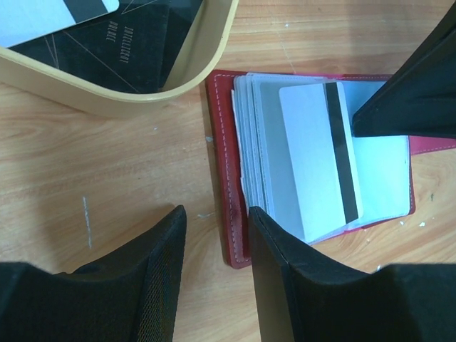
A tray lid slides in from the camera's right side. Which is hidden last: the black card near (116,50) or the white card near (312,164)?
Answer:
The black card
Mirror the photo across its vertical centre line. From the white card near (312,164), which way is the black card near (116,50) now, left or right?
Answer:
Right
